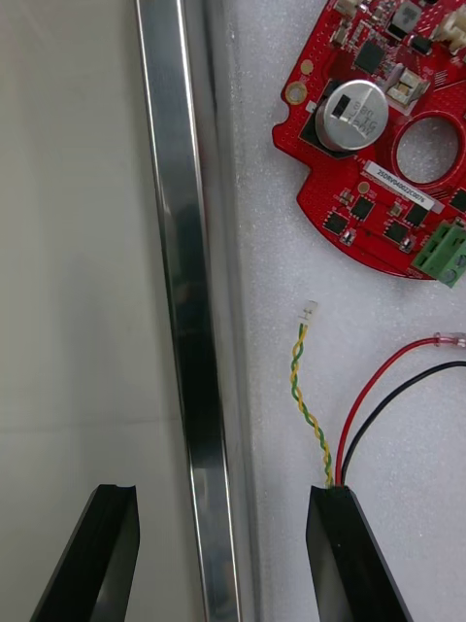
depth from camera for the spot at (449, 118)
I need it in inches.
4.2 in
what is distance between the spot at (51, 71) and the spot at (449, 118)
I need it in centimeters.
11.7 cm
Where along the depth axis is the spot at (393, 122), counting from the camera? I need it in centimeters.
10.8 cm
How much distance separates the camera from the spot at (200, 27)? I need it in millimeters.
94 mm
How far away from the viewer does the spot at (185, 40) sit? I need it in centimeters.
8.7 cm
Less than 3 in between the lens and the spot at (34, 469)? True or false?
false
